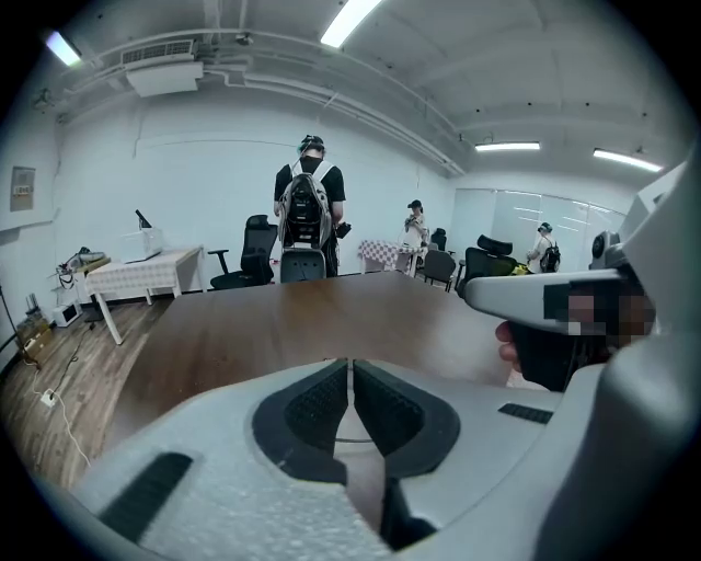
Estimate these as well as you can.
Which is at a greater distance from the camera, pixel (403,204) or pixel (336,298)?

pixel (403,204)

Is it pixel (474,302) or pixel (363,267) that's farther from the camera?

pixel (363,267)

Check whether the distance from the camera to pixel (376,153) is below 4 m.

yes

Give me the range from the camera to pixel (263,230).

roughly 1.70 m

